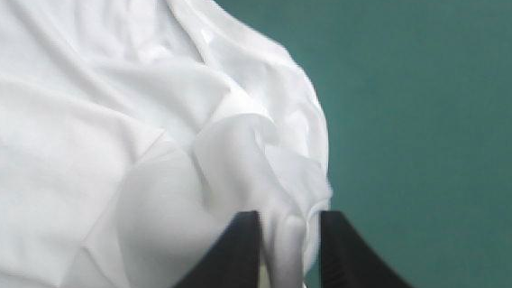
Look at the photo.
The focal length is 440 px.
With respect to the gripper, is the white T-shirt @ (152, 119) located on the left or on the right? Hmm, left.
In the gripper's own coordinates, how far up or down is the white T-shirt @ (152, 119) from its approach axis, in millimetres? It's 60 millimetres down.
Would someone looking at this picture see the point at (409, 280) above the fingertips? No.
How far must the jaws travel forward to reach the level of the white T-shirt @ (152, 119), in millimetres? Around 264 millimetres forward.
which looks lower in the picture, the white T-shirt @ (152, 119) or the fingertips The fingertips are lower in the picture.
